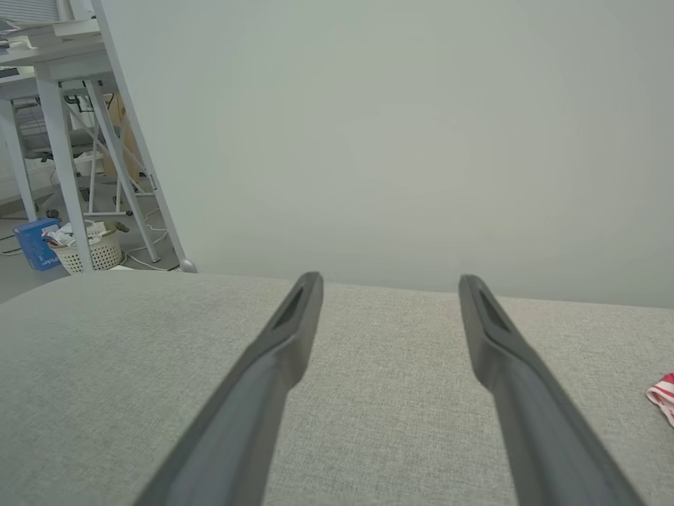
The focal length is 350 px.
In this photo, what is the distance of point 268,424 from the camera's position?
0.232ft

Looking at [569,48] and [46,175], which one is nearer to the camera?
[569,48]

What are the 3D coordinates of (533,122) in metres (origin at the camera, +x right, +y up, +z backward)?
(0.279, 0.186, -0.461)

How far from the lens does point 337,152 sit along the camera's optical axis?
2.012 feet

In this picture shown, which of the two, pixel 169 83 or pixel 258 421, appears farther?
pixel 169 83

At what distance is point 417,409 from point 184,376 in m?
0.21

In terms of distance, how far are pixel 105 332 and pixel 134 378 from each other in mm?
116

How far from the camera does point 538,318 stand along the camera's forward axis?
14.04 inches

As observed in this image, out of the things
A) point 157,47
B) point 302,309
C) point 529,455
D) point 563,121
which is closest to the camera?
point 529,455

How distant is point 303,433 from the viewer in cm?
26.1

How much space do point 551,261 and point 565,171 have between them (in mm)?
149

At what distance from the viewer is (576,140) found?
1.467 feet

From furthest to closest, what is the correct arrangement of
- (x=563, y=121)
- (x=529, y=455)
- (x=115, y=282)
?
(x=115, y=282) → (x=563, y=121) → (x=529, y=455)

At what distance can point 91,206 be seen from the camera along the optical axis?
2502 mm

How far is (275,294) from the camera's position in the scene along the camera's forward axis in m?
0.47

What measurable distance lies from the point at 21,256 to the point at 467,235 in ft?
7.68

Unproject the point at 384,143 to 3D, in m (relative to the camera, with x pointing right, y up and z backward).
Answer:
(0.079, 0.181, -0.569)

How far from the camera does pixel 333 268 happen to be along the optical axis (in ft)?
2.42

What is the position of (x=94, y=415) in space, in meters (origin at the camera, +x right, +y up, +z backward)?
(-0.203, -0.137, -0.309)

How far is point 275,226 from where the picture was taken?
2.465ft

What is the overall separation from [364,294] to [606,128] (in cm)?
39.9

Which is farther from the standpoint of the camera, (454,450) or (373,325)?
(373,325)

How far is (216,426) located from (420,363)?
0.27 meters
